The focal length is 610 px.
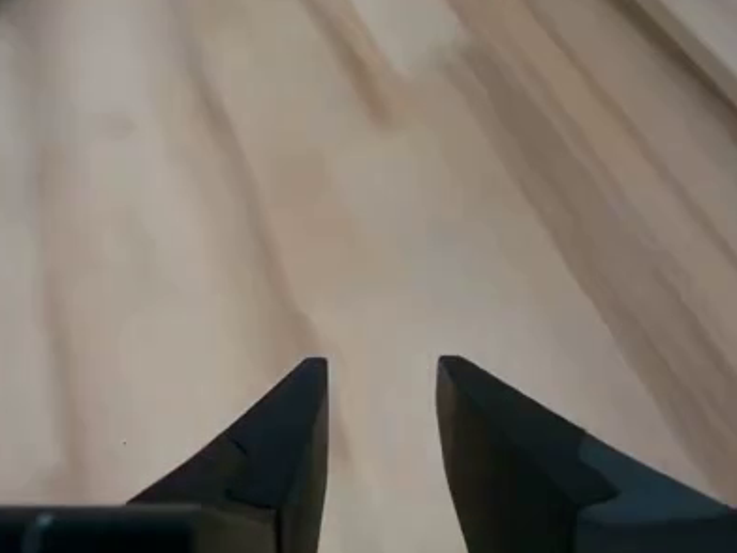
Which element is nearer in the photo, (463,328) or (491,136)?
(463,328)

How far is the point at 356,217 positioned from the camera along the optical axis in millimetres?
288

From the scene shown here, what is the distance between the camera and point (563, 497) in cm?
6.1

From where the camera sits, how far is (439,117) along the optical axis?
294mm

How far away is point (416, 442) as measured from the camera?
239 mm

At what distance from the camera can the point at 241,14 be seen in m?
0.37

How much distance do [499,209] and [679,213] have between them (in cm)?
6.9

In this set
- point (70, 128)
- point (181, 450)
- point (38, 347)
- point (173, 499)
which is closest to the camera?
point (173, 499)

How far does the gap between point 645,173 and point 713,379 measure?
0.09m

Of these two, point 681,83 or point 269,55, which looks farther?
point 269,55

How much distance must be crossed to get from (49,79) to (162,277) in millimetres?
206

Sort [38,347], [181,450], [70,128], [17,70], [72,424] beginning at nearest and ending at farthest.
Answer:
[181,450] → [72,424] → [38,347] → [70,128] → [17,70]

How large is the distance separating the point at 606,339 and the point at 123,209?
260 mm

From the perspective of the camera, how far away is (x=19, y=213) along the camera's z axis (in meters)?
0.37

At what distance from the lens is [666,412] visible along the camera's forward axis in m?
0.22

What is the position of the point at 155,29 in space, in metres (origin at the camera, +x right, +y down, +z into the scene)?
(-0.142, -0.164, 0.394)

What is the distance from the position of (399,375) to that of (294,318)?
5.7 cm

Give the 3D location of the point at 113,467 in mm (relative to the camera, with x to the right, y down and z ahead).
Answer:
(-119, 89, 277)

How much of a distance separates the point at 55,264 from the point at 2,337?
1.98 inches

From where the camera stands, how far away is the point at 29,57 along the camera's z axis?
0.43 metres

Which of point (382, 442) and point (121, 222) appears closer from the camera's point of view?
point (382, 442)

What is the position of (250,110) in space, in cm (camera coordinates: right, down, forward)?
(-6.6, -9.3, 33.7)

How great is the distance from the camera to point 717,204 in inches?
9.40
